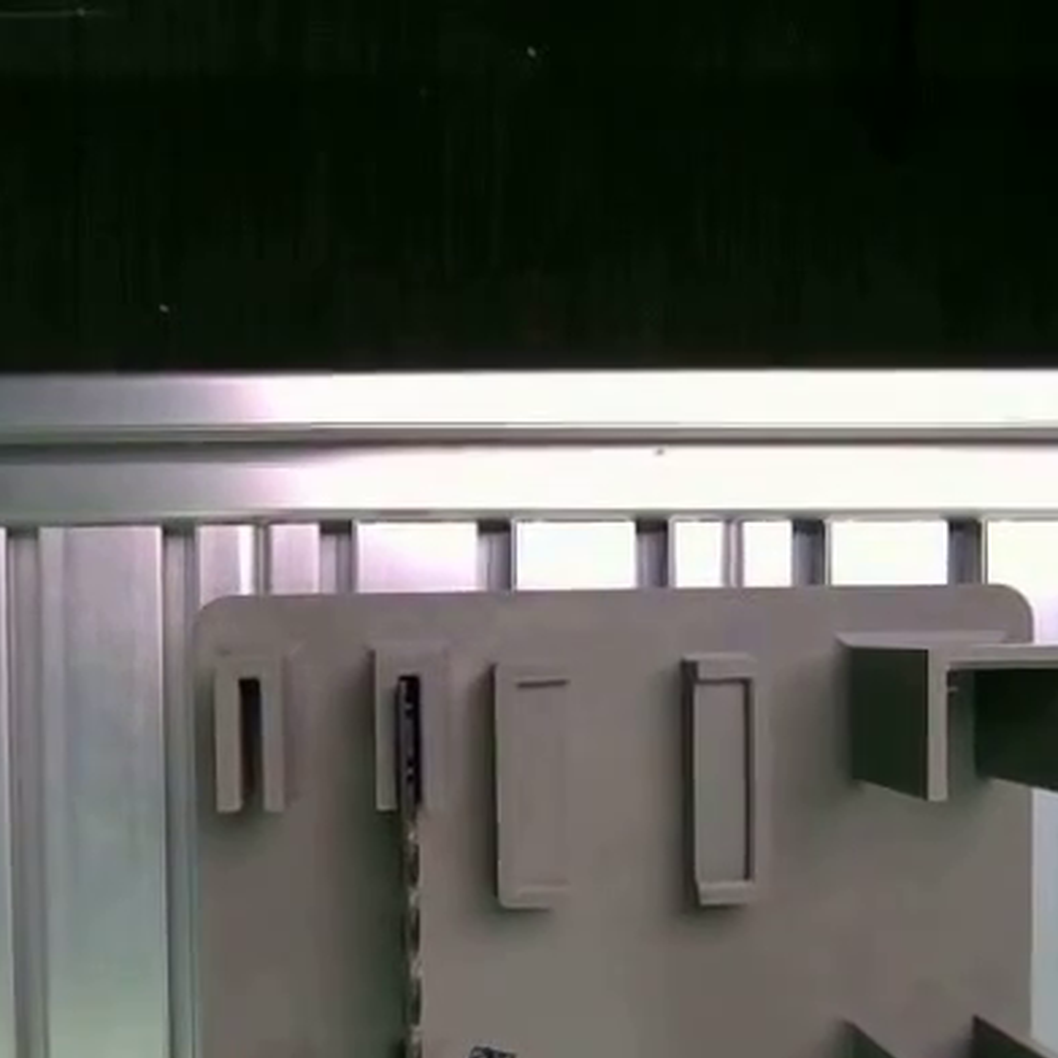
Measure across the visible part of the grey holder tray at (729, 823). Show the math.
Actual size ≈ 20.7 cm
Edge pixels: (201, 941), (1029, 941)
Size in pixels = 1029 - 201 = 828 px
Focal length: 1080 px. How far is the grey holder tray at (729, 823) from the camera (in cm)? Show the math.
Distance = focal length × actual size / size in pixels = 1080 × 20.7 / 828 = 27.0 cm
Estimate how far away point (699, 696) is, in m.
0.256
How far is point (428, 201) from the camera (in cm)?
105.5
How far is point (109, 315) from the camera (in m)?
1.060
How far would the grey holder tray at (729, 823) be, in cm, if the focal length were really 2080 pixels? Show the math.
Distance = focal length × actual size / size in pixels = 2080 × 20.7 / 828 = 52.0 cm
